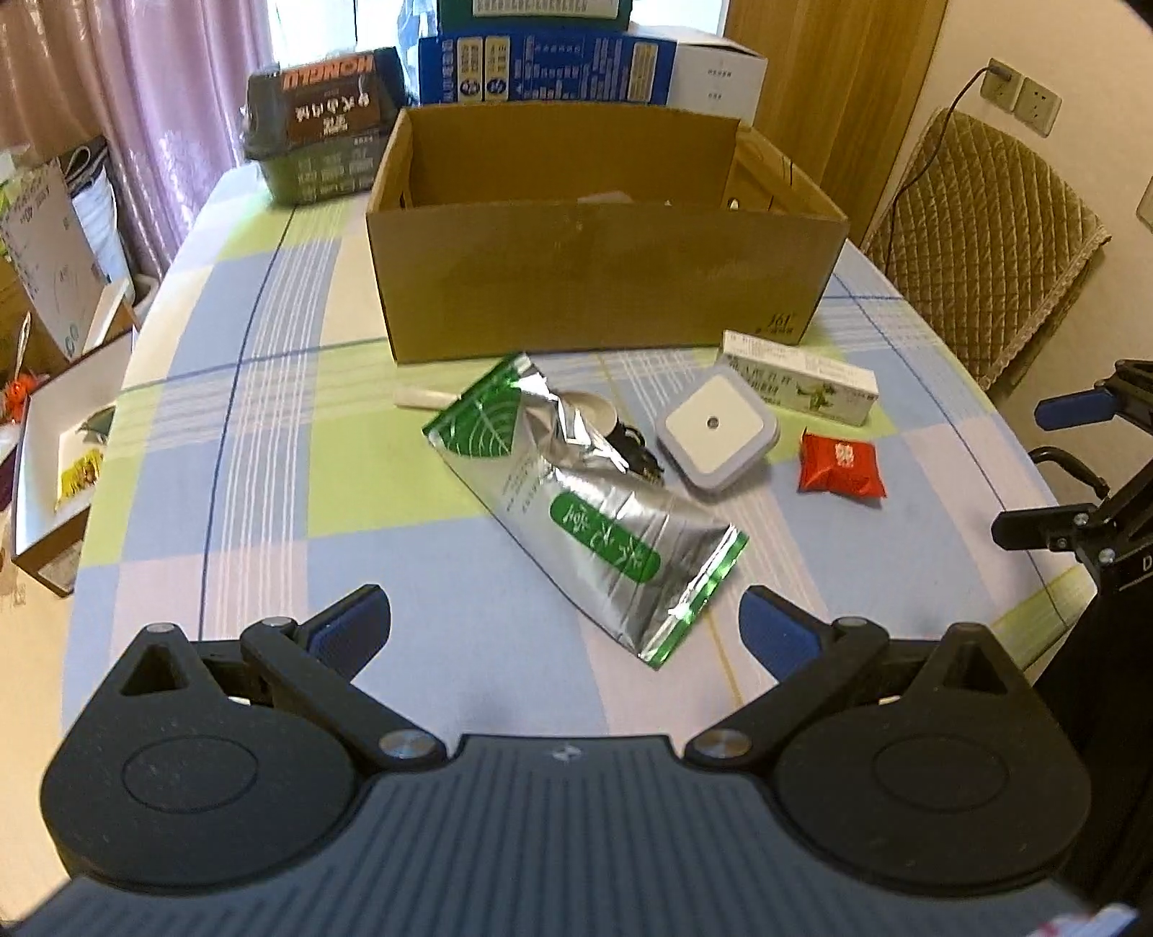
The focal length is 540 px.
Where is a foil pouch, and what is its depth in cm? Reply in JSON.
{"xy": [577, 505], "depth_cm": 26.8}
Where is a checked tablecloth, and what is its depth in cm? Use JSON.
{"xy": [238, 462], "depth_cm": 31.9}
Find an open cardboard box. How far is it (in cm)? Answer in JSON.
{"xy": [606, 289], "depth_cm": 35.4}
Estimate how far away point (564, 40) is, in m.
0.438
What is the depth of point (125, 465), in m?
0.306
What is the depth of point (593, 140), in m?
0.453
